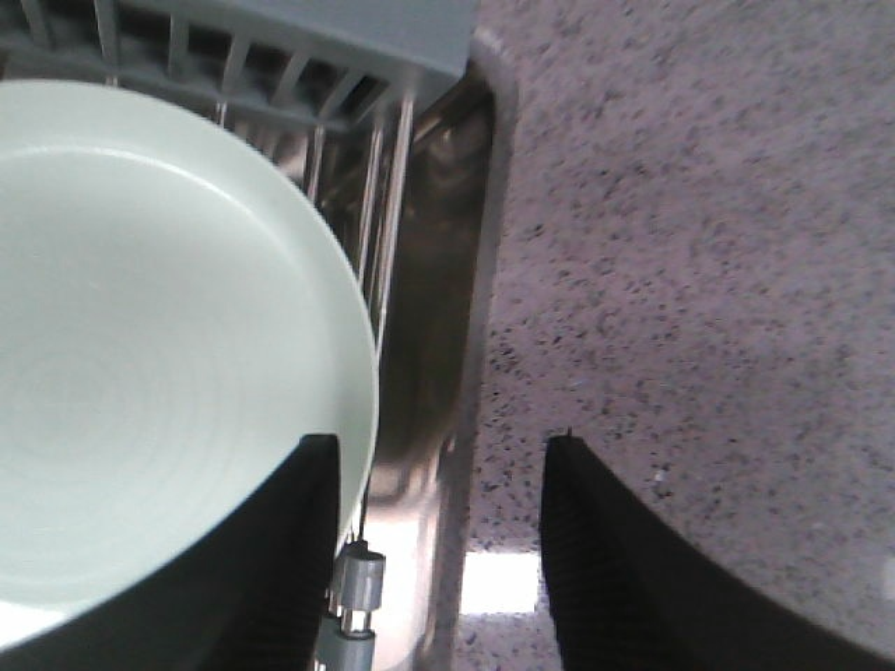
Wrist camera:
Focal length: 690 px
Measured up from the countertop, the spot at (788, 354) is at 0 millimeters.
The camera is 190 millimeters above the countertop.
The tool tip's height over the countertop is 77 millimeters.
